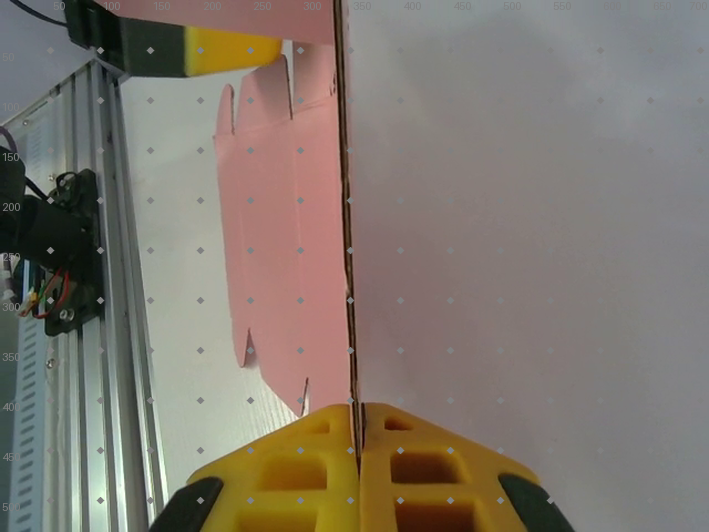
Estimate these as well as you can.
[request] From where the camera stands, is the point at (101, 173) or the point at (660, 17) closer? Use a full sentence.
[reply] Between the point at (101, 173) and the point at (660, 17), the lens is nearest to the point at (660, 17).
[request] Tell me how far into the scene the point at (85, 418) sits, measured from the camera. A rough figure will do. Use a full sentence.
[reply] In this image, the depth of the point at (85, 418) is roughly 38 cm.
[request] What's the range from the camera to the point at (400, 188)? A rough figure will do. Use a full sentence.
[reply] The camera is separated from the point at (400, 188) by 35 cm.
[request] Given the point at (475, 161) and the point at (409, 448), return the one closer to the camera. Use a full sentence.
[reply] When the point at (475, 161) and the point at (409, 448) are compared by distance to the camera, the closer is the point at (409, 448).
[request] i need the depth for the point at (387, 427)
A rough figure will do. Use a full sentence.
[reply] The image puts the point at (387, 427) at a depth of 8 cm.
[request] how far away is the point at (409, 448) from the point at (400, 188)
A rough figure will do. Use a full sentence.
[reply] Between the point at (400, 188) and the point at (409, 448), the distance is 29 cm.
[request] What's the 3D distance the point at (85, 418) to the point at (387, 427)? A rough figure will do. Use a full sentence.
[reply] As the crow flies, the point at (85, 418) to the point at (387, 427) is 41 cm.
